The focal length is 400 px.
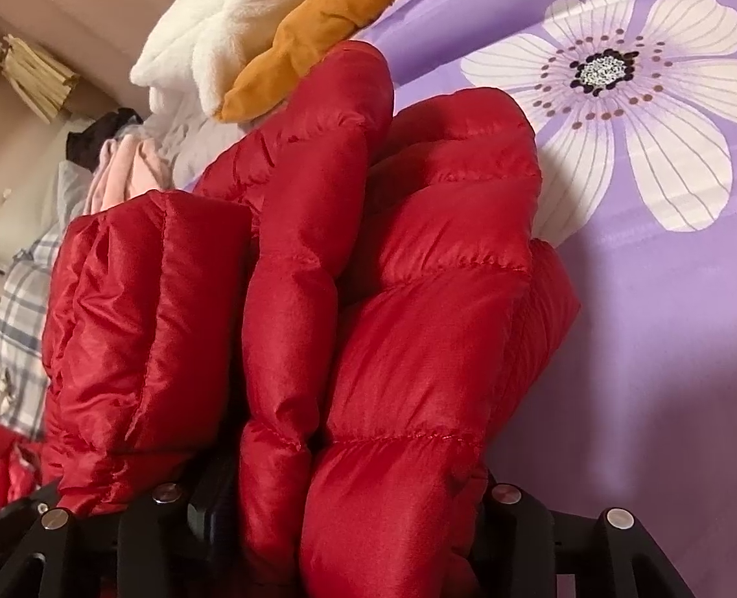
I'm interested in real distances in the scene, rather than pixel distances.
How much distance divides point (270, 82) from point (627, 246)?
0.356 m

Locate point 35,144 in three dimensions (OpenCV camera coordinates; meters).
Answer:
(-1.326, -0.658, 1.112)

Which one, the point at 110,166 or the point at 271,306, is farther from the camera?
the point at 110,166

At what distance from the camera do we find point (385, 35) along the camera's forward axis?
0.958 ft

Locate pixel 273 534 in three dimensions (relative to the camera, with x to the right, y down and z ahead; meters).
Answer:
(-0.018, 0.047, 0.068)

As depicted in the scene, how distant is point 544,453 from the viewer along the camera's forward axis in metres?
0.122

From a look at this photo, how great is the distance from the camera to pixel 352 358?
0.078 meters

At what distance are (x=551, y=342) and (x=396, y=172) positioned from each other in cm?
6.4

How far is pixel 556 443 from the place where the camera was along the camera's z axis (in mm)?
121

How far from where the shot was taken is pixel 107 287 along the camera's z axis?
0.078 m

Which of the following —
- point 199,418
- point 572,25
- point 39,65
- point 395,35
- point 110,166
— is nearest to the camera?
point 199,418

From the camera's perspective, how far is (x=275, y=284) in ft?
0.256

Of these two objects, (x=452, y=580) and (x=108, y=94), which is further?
(x=108, y=94)

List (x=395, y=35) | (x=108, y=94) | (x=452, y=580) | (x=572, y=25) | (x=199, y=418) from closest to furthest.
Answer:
(x=452, y=580)
(x=199, y=418)
(x=572, y=25)
(x=395, y=35)
(x=108, y=94)

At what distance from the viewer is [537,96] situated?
210 millimetres

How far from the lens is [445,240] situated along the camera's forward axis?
8.3 cm

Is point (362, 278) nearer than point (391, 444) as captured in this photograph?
No

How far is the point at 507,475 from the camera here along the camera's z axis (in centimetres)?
12.6

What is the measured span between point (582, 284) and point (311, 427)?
121 mm

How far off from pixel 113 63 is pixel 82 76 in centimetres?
17.6

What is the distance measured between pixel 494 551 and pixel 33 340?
101.0 cm

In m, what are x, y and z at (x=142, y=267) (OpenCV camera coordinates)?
(-0.050, -0.008, 0.080)

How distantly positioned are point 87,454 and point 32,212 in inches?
54.33
